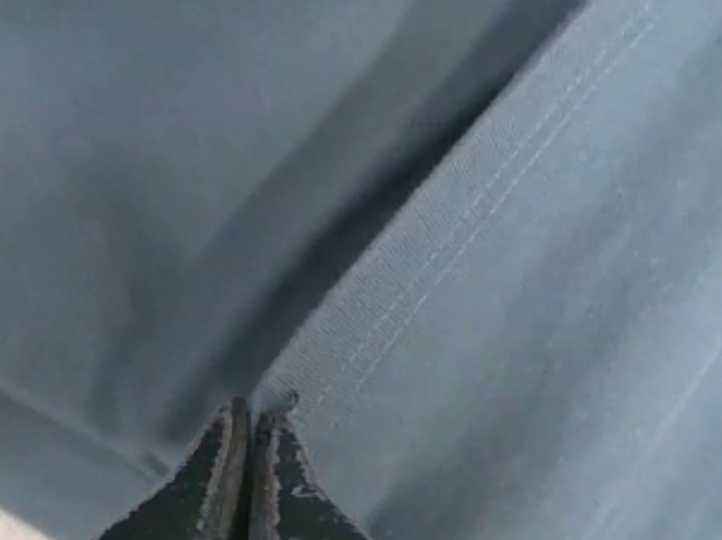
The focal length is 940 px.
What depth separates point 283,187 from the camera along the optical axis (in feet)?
0.565

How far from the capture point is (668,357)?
0.686ft

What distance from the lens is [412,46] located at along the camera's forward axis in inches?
6.91

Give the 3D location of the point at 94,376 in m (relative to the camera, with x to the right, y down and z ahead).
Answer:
(-0.049, 0.020, 0.169)

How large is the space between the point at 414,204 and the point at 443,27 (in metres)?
0.033

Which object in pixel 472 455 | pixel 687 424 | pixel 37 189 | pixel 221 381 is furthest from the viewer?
pixel 687 424

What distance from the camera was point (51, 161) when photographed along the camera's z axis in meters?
0.155

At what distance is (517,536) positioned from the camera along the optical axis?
207 mm

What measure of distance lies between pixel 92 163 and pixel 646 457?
14.5 centimetres

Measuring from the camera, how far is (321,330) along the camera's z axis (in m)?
0.170

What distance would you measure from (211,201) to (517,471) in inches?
3.51

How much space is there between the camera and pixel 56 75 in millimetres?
153

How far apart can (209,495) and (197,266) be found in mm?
73

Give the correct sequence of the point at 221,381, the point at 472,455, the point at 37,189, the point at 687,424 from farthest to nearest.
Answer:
the point at 687,424 > the point at 472,455 > the point at 221,381 > the point at 37,189

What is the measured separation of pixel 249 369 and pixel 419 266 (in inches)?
1.48

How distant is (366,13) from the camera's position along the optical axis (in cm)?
17.0

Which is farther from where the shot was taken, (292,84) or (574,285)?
(574,285)

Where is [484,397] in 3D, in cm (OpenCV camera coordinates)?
(2.5, 2.6, 19.3)

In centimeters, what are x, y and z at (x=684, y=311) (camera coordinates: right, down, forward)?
(7.0, 0.9, 20.7)

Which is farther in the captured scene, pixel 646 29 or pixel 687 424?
pixel 687 424

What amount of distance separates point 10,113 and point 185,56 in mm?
31

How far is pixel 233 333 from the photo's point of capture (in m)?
0.175

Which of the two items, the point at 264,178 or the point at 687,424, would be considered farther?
the point at 687,424
